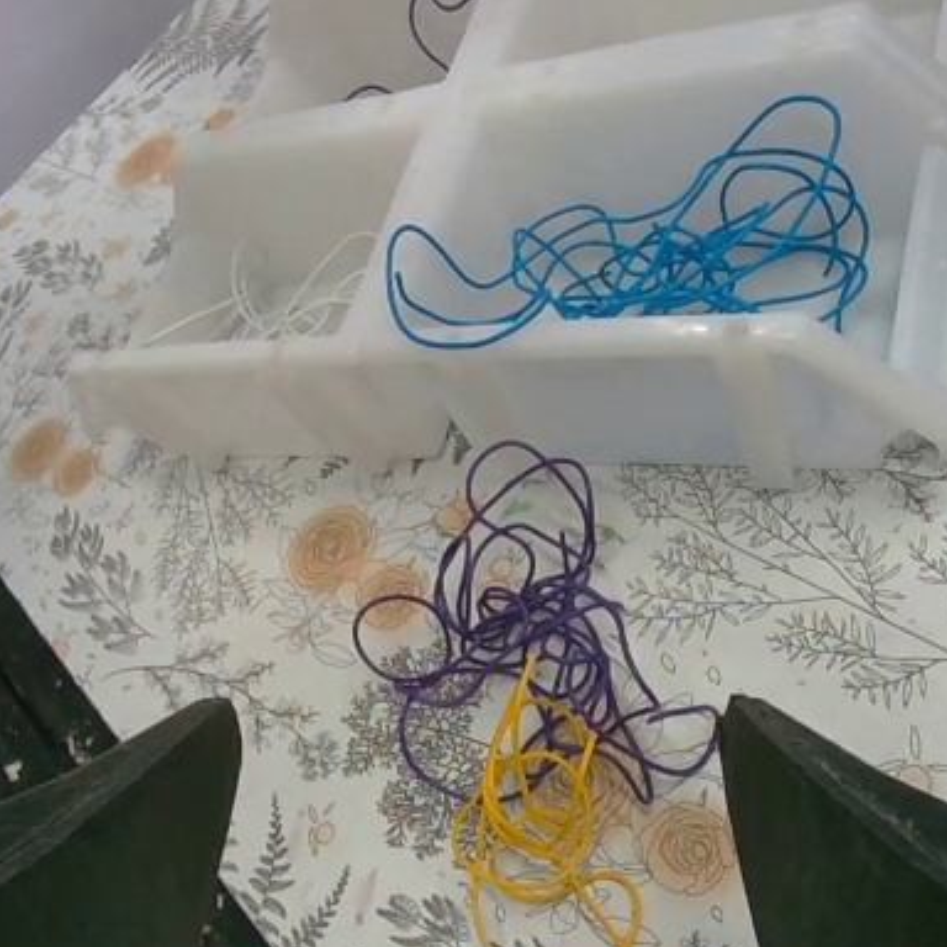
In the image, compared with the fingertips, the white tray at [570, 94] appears higher.
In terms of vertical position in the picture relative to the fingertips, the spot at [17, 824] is further down.
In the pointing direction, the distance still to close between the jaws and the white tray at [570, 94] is 266 mm.
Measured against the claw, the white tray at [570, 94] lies right.
